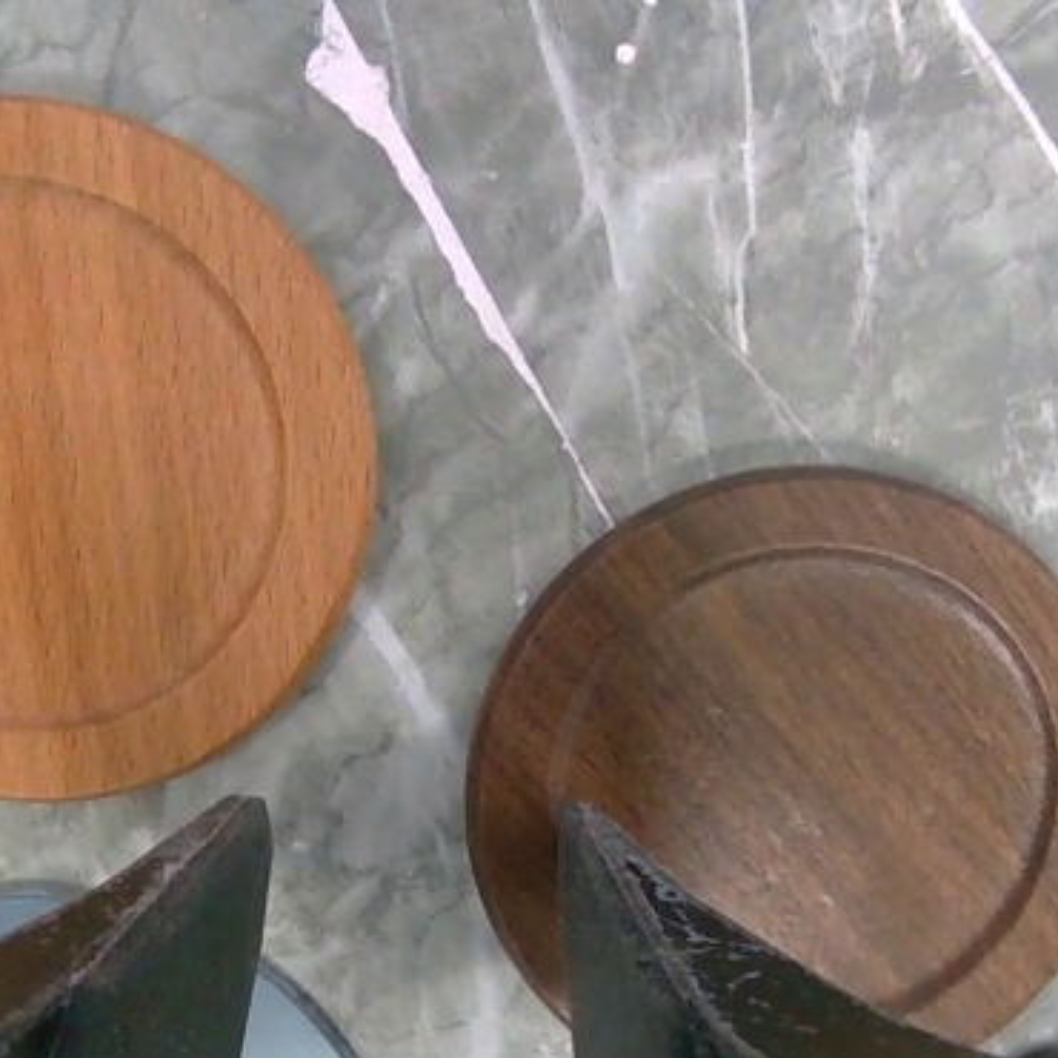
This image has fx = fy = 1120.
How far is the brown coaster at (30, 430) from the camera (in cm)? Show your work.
True size ≈ 8.8 cm
Opposite edges: (25, 101), (25, 796)
Apparent size = 796 - 101 = 695 px
Distance from the camera = focal length * true size / apparent size = 1120 * 8.8 / 695 = 14.2 cm
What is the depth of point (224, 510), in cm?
14.6
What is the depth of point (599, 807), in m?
0.15
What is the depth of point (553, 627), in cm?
15.0
